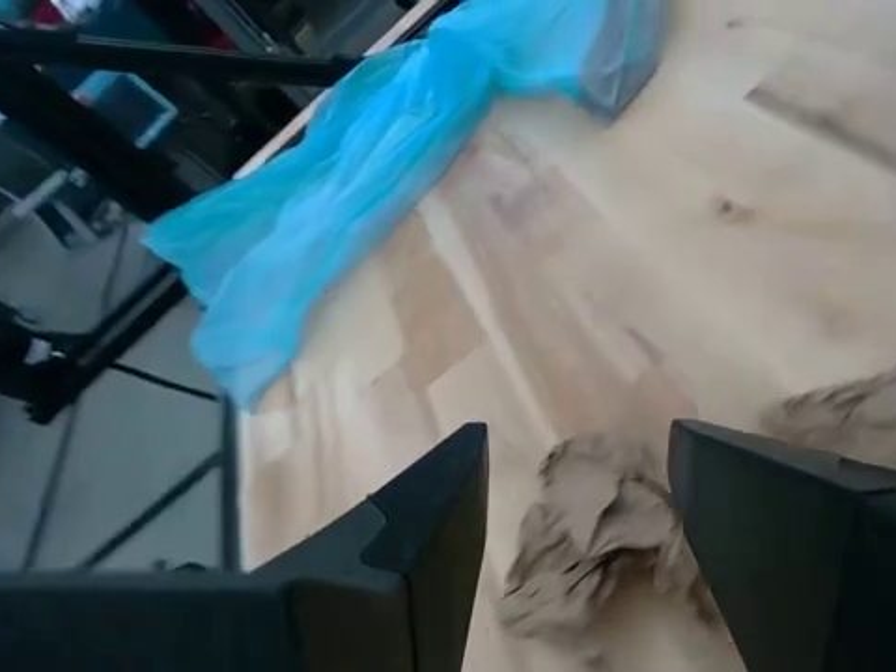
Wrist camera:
### Which way is the brown wad located at (603, 532) from the fingertips, left or right, and how far? Give it in millimetres.
15 millimetres to the right

### What's the range from the camera to the brown wad located at (603, 532)? Give it in millimetres.
194 millimetres

### What's the vertical misalignment between the gripper heading and the brown wad located at (603, 532), seen in the wrist cam? Give it in millimetres.
71 millimetres down

